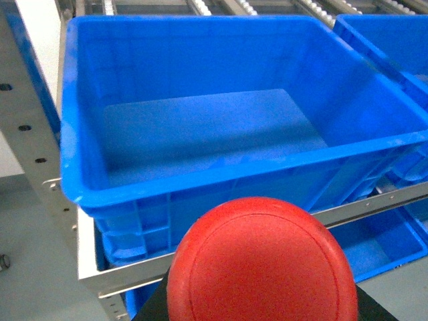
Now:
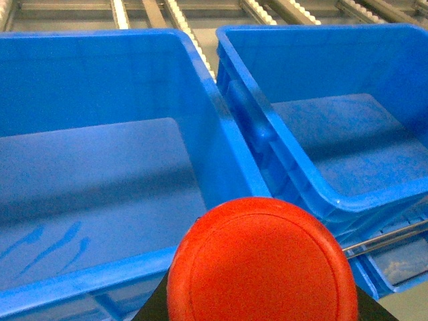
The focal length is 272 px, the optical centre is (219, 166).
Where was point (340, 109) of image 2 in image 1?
[260, 101]
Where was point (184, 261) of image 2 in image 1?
moved
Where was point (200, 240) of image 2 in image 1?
moved
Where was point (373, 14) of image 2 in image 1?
[327, 12]
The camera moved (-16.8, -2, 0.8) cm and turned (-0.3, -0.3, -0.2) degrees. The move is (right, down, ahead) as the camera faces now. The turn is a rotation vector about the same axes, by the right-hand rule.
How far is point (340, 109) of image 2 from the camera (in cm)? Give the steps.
Match in image 1: (260, 101)
Lens distortion: small
Without the rotation = (260, 101) rotated by (0.3, 0.3, 0.2) degrees = (262, 100)
Parallax in x = 262 - 340 = -78 px
Pixels from centre = 262 - 219 = 43 px
Depth = (focal length * move right - pixels from centre * move ahead) / parallax = (272 * (-16.8) - 43 * 0.8) / (-78) = (-4569.6 - 34.4) / (-78) = -4604 / (-78) = 59.0 cm
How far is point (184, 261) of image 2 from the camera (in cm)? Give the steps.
Match in image 1: it moved, so can't triangulate
Depth ≈ 6.5 cm
